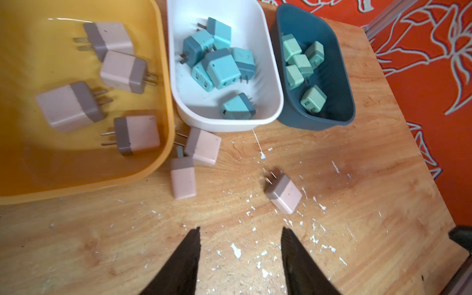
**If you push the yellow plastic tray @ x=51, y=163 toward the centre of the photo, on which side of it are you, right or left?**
Left

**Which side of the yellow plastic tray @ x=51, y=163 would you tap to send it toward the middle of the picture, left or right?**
Left

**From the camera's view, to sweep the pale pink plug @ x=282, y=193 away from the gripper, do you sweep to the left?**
No

